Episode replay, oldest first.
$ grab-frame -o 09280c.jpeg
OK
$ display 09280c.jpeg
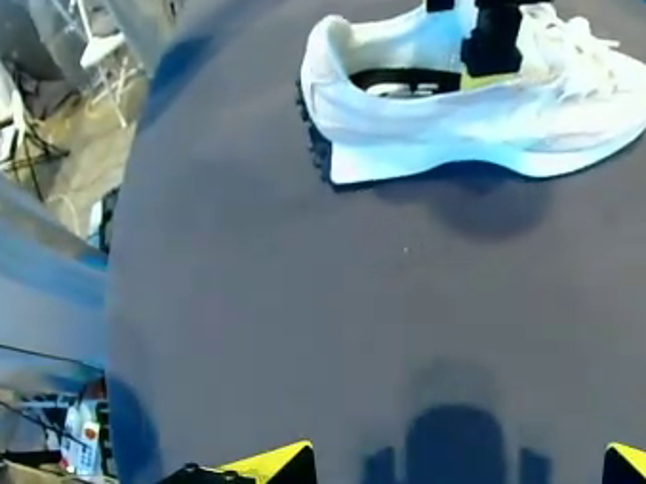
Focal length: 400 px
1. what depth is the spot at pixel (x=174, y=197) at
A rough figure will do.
~15 inches
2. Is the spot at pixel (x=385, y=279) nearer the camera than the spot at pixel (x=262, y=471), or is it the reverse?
the spot at pixel (x=262, y=471)
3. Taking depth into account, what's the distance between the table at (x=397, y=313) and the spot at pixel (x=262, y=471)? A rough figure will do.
~8 inches
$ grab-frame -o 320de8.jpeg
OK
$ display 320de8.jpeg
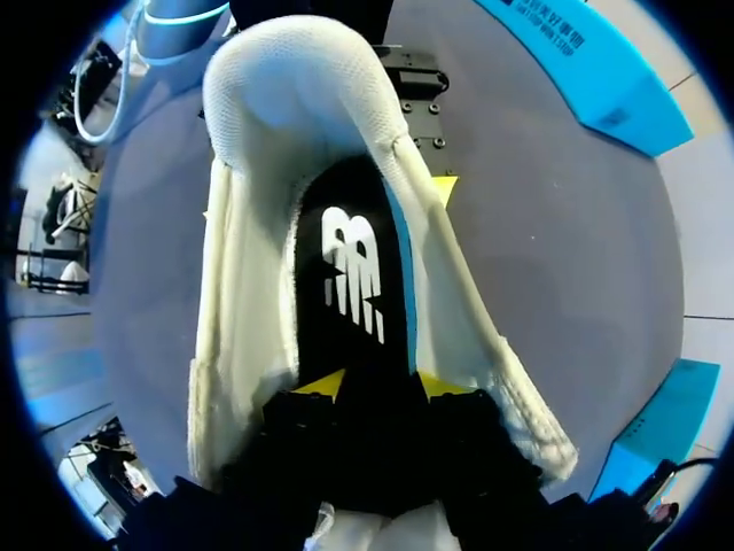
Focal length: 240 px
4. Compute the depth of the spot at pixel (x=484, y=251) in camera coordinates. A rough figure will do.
~6 inches
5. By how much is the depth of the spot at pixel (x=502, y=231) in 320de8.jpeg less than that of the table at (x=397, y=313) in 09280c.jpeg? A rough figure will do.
5 inches
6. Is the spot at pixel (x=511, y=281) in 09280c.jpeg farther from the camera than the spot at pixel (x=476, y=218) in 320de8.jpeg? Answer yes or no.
yes
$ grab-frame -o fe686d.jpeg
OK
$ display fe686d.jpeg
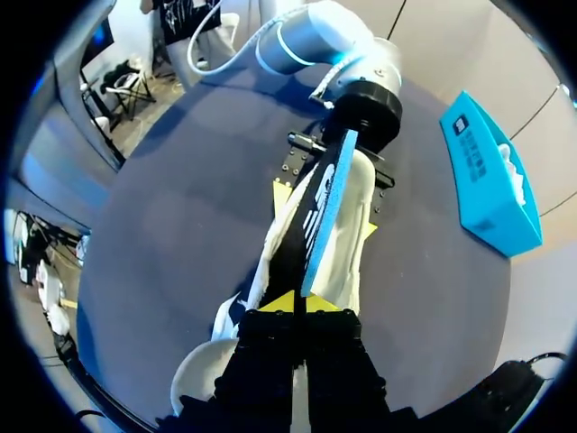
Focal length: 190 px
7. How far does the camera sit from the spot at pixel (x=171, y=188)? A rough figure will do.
~9 inches
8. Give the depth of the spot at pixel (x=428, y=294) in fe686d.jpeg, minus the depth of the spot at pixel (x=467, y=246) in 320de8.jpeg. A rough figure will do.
3 inches
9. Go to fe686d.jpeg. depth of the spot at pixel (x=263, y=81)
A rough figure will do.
~13 inches
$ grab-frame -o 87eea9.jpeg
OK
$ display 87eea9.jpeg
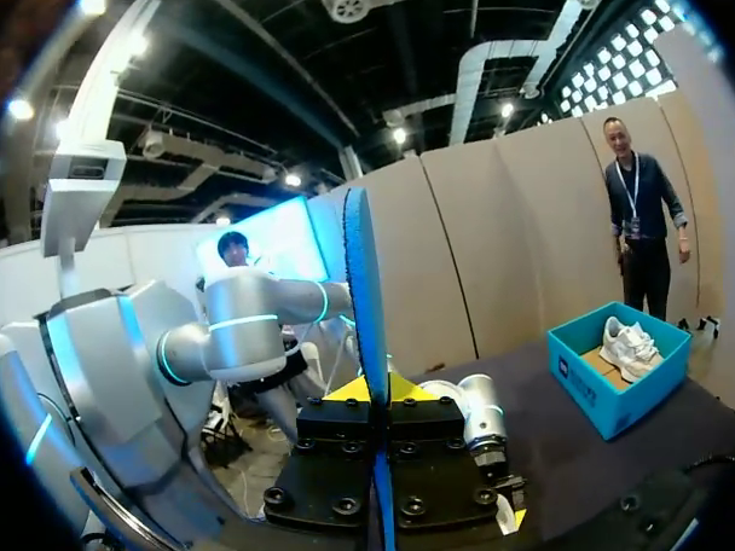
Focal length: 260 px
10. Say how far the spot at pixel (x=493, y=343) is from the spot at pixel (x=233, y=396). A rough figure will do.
~112 inches
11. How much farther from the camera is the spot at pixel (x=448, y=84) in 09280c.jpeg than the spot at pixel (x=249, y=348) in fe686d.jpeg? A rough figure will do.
9 inches
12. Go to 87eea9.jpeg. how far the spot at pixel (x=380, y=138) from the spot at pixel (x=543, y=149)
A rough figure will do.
~176 inches
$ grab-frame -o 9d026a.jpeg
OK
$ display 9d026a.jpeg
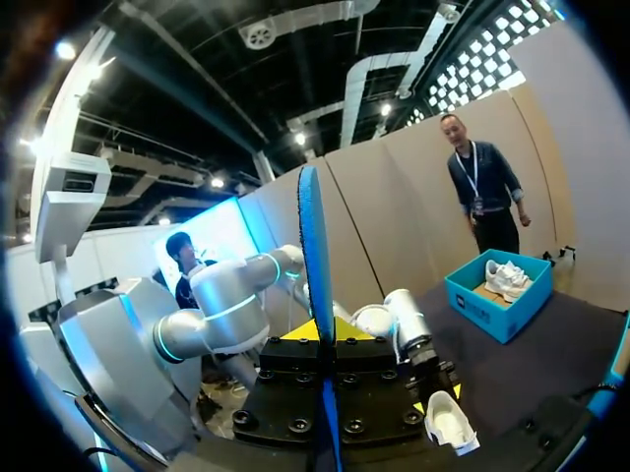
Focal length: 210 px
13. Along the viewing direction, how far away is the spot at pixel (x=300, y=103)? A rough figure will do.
~166 inches
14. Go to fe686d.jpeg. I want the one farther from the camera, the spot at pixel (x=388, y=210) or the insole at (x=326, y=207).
the spot at pixel (x=388, y=210)
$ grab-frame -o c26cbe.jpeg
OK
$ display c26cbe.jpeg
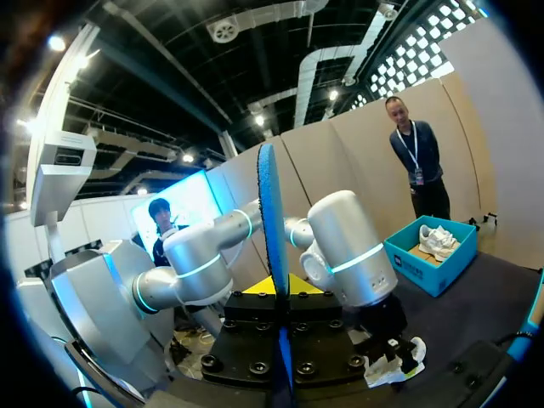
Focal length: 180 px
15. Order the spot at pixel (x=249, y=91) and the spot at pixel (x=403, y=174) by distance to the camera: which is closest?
the spot at pixel (x=403, y=174)
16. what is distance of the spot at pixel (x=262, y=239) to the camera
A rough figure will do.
~83 inches
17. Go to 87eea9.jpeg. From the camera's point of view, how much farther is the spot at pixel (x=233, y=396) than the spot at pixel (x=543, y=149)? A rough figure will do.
~42 inches
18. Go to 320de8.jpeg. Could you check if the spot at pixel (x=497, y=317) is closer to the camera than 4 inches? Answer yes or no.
no
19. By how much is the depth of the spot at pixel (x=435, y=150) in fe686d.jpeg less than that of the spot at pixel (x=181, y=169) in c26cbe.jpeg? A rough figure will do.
188 inches
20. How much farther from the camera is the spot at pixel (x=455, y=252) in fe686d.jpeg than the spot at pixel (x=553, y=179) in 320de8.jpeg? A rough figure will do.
4 inches
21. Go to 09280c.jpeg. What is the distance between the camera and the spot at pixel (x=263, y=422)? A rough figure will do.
~11 inches
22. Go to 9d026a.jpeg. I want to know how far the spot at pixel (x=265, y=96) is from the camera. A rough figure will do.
~139 inches
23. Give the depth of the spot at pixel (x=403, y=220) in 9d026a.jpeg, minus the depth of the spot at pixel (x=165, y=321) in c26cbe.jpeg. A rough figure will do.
61 inches
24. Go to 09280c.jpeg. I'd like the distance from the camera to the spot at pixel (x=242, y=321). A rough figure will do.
~12 inches
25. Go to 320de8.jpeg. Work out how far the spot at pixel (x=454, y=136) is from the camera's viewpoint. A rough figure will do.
~6 inches
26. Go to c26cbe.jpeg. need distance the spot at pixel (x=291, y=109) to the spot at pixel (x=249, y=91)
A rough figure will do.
~70 inches
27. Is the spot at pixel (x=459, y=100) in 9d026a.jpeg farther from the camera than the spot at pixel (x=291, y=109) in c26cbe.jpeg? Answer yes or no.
no
